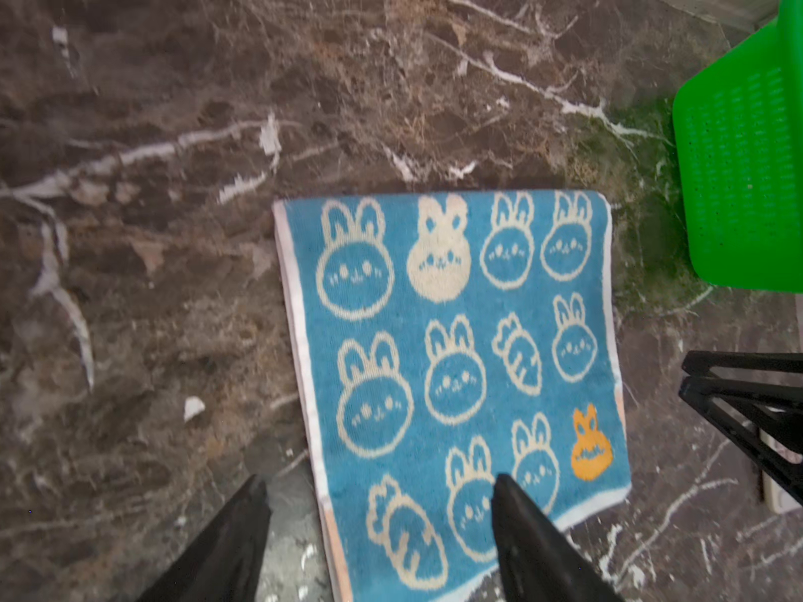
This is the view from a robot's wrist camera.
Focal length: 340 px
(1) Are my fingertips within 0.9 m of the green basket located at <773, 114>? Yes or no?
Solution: yes
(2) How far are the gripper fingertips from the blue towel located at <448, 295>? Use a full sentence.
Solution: The blue towel located at <448, 295> lies roughly 15.5 cm from the fingertips.
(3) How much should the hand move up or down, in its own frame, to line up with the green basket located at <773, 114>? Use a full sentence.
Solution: The up/down move of the end effector in its own frame that lines it up with the green basket located at <773, 114> is 9.1 cm up.
